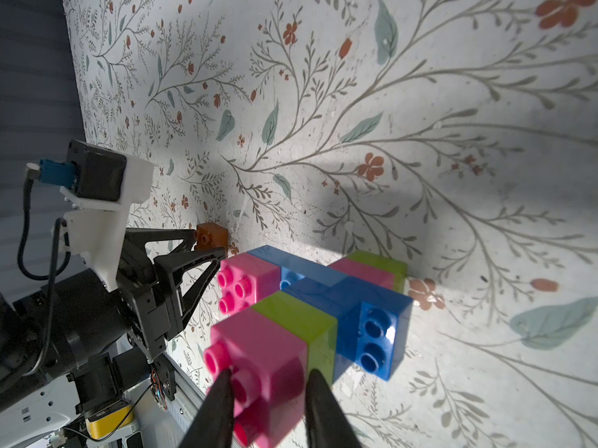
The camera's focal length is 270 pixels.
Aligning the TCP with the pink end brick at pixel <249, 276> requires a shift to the left.
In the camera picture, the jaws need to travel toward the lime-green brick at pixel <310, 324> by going up.
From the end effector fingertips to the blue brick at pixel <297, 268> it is 63 mm.
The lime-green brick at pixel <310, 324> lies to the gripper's right.
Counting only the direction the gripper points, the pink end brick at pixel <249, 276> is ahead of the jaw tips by 55 mm.
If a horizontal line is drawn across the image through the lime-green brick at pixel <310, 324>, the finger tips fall below it.
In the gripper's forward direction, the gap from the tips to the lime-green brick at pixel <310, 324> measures 14 mm.
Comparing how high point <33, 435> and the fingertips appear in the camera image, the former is lower.
